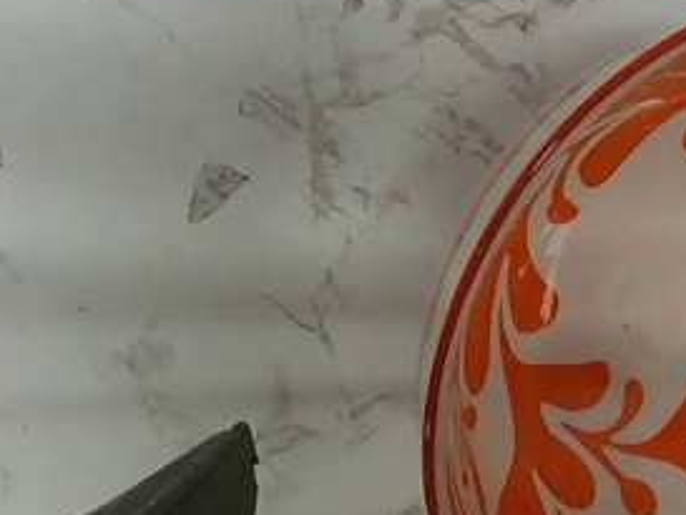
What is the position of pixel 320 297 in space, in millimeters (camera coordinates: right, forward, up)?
(-4, 178, -7)

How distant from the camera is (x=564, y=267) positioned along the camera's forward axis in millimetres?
171

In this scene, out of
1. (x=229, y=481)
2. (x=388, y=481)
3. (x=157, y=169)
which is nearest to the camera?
(x=229, y=481)

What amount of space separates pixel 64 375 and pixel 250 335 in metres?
0.031

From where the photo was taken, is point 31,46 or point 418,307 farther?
point 418,307

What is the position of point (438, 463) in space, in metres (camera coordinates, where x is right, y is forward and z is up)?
(0.012, 0.126, -0.027)

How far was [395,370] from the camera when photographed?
186mm

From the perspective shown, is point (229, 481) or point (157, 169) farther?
point (157, 169)

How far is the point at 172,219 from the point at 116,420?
0.122 feet

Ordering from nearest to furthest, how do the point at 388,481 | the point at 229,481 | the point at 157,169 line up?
the point at 229,481, the point at 157,169, the point at 388,481

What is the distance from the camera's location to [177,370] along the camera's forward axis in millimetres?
176

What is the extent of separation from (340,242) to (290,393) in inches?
1.17

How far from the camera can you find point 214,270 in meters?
0.172

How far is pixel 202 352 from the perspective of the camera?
0.578 ft

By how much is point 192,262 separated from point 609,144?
0.237 feet

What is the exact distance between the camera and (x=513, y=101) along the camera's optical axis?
0.174 meters

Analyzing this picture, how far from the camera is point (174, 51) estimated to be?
0.524 ft

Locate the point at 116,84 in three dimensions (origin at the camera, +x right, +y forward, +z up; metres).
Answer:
(-0.034, 0.159, 0.026)

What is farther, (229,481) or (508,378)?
(508,378)

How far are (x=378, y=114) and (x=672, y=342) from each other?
70 millimetres

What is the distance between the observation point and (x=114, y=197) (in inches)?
6.48

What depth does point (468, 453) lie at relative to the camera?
15.0 cm

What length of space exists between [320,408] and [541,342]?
0.141 ft
